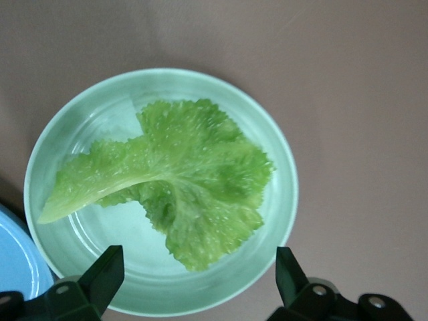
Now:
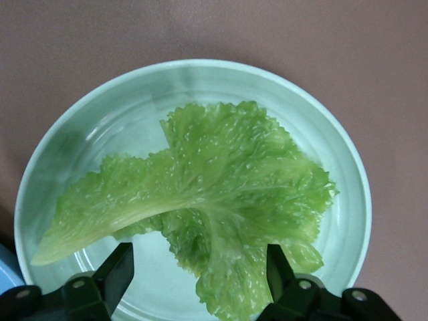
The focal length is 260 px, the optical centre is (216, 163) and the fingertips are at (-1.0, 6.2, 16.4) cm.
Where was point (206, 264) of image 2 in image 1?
[172, 223]
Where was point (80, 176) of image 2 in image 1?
[74, 156]
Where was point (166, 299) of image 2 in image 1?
[143, 257]
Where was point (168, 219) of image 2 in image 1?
[143, 189]
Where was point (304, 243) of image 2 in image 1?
[249, 207]
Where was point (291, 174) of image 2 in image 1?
[236, 154]
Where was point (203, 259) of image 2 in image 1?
[172, 222]
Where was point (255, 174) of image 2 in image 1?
[210, 154]
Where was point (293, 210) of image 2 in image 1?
[242, 183]
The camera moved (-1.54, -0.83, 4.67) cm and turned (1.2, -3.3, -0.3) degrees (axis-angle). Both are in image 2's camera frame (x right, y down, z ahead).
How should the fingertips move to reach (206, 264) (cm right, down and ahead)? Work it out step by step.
In image 1: (172, 223)
Lens distortion: small
With the camera's turn undone = (172, 223) rotated by (-1.2, 3.3, 0.3) degrees = (187, 228)
Shift in y = 228 − 264 = -36 px
Pixels from centre = 228 − 163 = 65 px
Depth = (focal length × move down − pixels from centre × move ahead) / shift = (260 × (-0.83) − 65 × 4.67) / (-36) = (-215.8 − 303.55) / (-36) = -519.35 / (-36) = 14.4 cm
Right of the camera = (x − centre x) × depth / focal length = (206 − 216) × 14.4 / 260 = -0.6 cm
Down from the camera = (y − centre y) × depth / focal length = (264 − 163) × 14.4 / 260 = 5.6 cm
From the fingertips = (right, down, depth) − fingertips = (-0.6, 5.6, 14.4) − (-1.0, 6.2, 16.4) = (0.4, -0.6, -2.0) cm
Between the fingers? yes
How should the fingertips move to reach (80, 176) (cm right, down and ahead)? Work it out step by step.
In image 1: (74, 156)
Lens distortion: small
With the camera's turn undone = (74, 156) rotated by (-1.2, 3.3, 0.3) degrees = (93, 161)
Shift in y = 161 − 176 = -15 px
Pixels from centre = 161 − 163 = -2 px
Depth = (focal length × move down − pixels from centre × move ahead) / shift = (260 × (-0.83) − (-2) × 4.67) / (-15) = (-215.8 − (-9.34)) / (-15) = -206.46 / (-15) = 13.8 cm
Right of the camera = (x − centre x) × depth / focal length = (80 − 216) × 13.8 / 260 = -7.2 cm
Down from the camera = (y − centre y) × depth / focal length = (176 − 163) × 13.8 / 260 = 0.7 cm
From the fingertips = (right, down, depth) − fingertips = (-7.2, 0.7, 13.8) − (-1.0, 6.2, 16.4) = (-6.2, -5.5, -2.6) cm
Between the fingers? no
